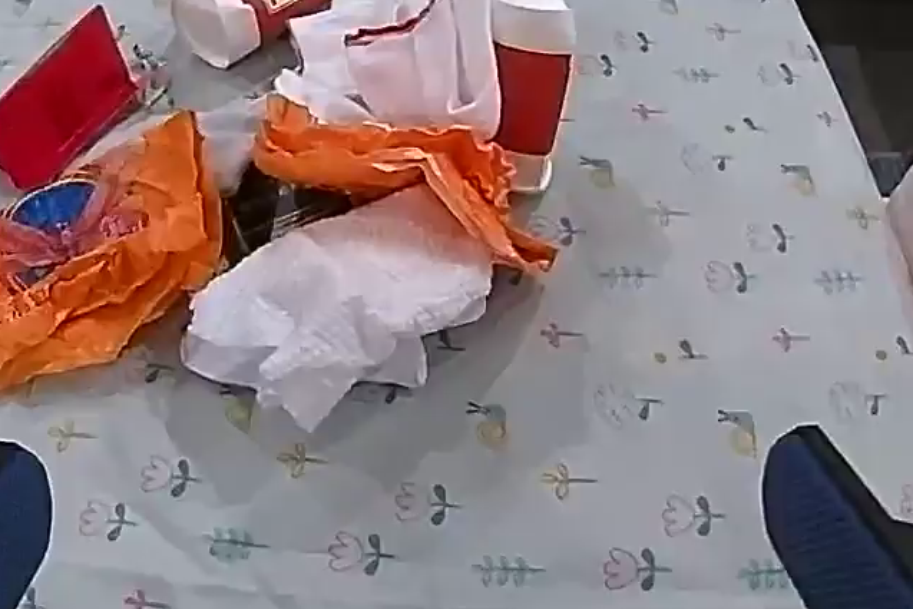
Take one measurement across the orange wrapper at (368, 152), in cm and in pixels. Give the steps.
Actual size ≈ 10.1 cm
Edges: (265, 112), (508, 206)
Size in pixels = √((508 - 265)² + (206 - 112)²) = 261 px
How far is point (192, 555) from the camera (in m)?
0.29
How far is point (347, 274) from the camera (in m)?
0.29
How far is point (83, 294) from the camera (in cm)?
34.8
